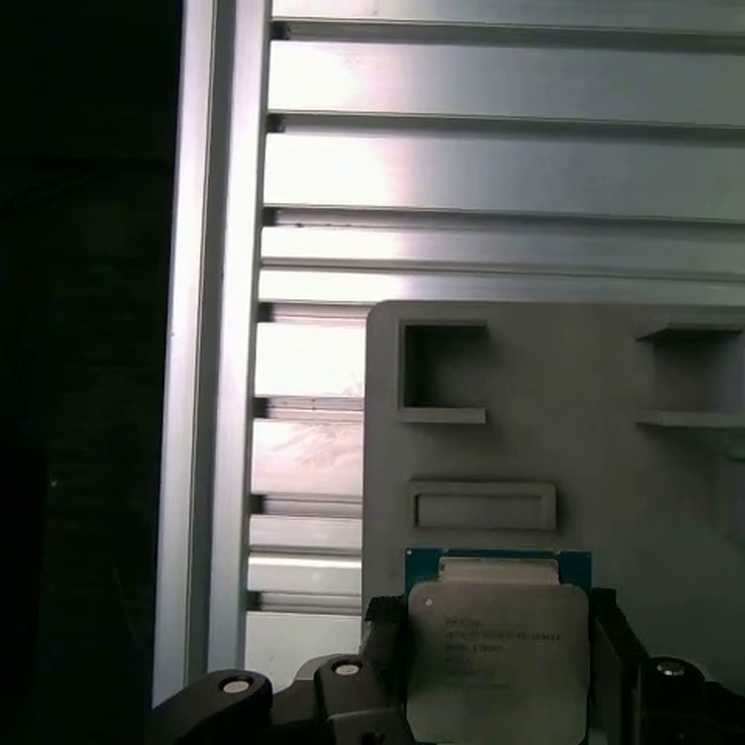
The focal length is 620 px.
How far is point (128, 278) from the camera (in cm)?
109.7
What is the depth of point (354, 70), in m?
0.258
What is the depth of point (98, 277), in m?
1.098
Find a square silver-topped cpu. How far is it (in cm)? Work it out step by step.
Pixel: (500, 651)
Edges: (414, 662), (589, 665)
Size in the image = √((589 - 414)² + (665 - 662)²) = 175 px
Physical size ≈ 4.1 cm
Distance = focal length · physical size / size in the image = 620 · 4.1 / 175 = 14.5 cm
